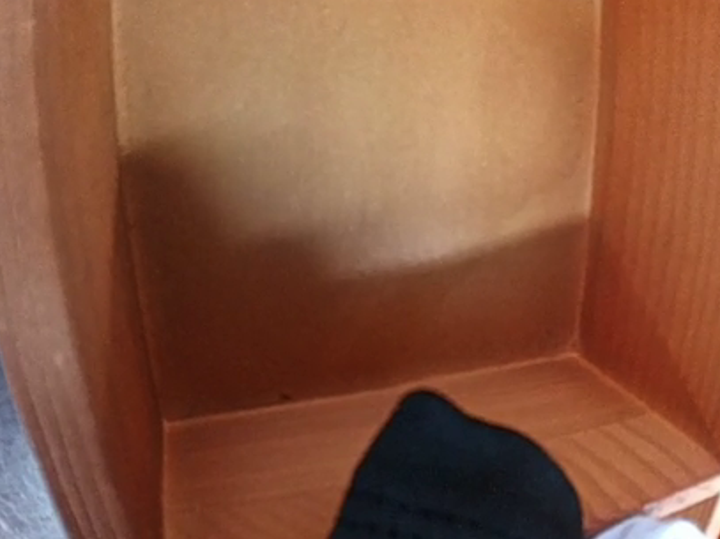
1. Estimate how far from the lens the spot at (306, 96) is. I need it in centimeters. No need to be exact. Tell me briefly.
The distance from the camera to the spot at (306, 96) is 9 cm.
2. i need the depth for the spot at (508, 462)
I need it in centimeters. No need to be exact. Tell me briefly.
From where the picture was taken, the spot at (508, 462) is about 6 cm away.
3. What's the distance to the spot at (213, 144) from the camera position, in centimeters? No need to be exact. Tell me briefly.
The distance between the lens and the spot at (213, 144) is 9 cm.
4. Less than 20 cm from the camera: is that where the spot at (717, 43) is? (Y/N)
Y
5. Assess if the spot at (492, 478) is at a larger distance from the camera than the spot at (528, 207). (Y/N)
N
6. I want to know how far the spot at (554, 308) is from the camera. I need it in centimeters. No need to be exact. Tell me briefly.
The spot at (554, 308) sits 11 cm from the camera.
7. how far away is the spot at (528, 207) from the spot at (717, 43)
I need it in centimeters. No need to be exact. Tell me briefly.
The distance separating the spot at (717, 43) and the spot at (528, 207) is roughly 4 cm.
